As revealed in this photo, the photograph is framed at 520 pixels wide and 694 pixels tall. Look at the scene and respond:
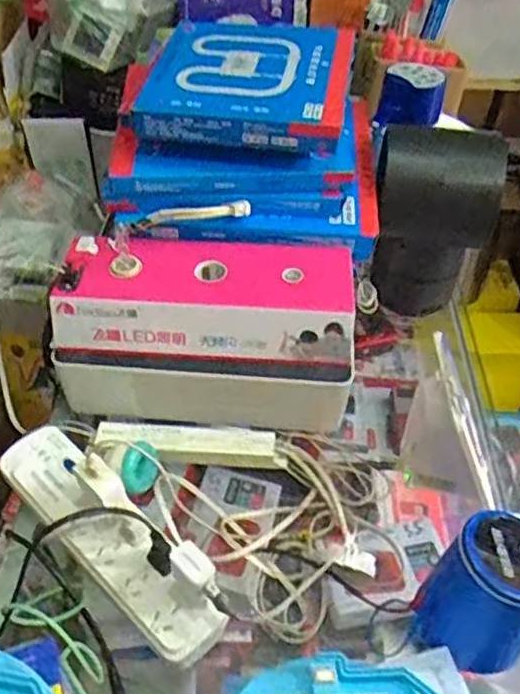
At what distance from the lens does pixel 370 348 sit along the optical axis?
1.068 meters

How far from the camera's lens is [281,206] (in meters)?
0.711

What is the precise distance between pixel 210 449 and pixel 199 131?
318mm

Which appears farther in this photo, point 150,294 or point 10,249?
point 10,249

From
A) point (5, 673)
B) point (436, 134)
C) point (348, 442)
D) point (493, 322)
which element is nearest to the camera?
point (5, 673)

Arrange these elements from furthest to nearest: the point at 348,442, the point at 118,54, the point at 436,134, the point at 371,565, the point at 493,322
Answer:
the point at 493,322 → the point at 118,54 → the point at 348,442 → the point at 436,134 → the point at 371,565

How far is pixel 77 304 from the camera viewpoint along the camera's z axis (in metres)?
0.660

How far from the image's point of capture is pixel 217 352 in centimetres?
67.9

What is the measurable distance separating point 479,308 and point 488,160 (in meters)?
0.571

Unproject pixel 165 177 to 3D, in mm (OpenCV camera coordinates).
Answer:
(-99, -177, 696)

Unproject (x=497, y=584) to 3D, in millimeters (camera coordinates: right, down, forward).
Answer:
(173, 173, 509)

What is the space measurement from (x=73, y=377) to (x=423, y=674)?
418 millimetres

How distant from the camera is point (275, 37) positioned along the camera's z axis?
0.740m

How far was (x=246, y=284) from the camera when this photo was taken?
0.681 metres

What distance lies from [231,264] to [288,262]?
58 mm

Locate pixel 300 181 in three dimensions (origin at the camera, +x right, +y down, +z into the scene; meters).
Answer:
(0.042, -0.171, 0.696)

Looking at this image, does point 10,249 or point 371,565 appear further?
point 10,249

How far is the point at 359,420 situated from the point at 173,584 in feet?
1.638

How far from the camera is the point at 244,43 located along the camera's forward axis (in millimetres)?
737

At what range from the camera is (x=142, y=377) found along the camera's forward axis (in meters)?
0.688

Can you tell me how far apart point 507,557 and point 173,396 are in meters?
0.348

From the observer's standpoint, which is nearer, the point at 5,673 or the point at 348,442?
the point at 5,673

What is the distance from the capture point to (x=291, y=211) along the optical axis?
0.712 metres
